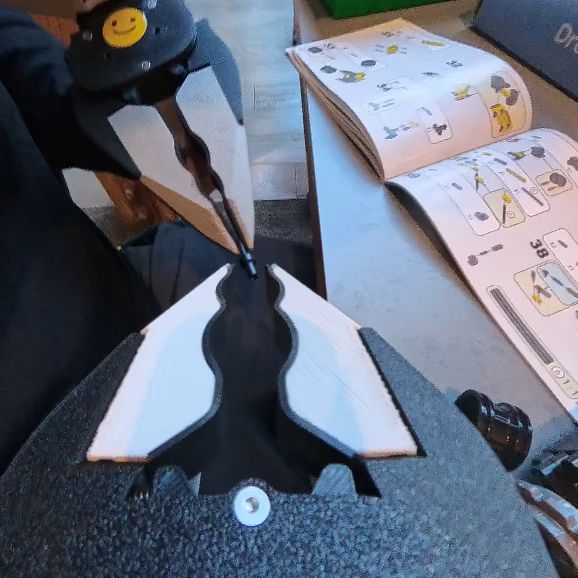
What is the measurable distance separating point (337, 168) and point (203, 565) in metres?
0.254

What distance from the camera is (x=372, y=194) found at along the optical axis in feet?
0.802

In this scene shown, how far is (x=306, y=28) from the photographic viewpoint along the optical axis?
0.347 m

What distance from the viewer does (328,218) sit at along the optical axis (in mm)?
232

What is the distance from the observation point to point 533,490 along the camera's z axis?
0.439 ft

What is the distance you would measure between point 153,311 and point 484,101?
320 millimetres

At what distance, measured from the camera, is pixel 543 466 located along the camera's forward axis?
0.147 m

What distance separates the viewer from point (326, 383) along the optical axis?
0.261 ft

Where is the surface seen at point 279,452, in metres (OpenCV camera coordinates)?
(-0.010, 0.140, 0.267)

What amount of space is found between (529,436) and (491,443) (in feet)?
0.049

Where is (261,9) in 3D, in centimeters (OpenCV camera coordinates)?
(-16.6, -148.3, 176.1)

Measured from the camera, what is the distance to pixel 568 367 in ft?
0.621

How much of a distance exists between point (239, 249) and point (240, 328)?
0.522 ft

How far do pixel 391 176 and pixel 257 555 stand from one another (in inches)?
9.78

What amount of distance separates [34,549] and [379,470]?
0.059 m

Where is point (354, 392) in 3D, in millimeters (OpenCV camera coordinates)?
(15, 25, 78)

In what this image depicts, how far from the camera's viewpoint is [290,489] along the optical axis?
0.822 feet

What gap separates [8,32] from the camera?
0.236 m
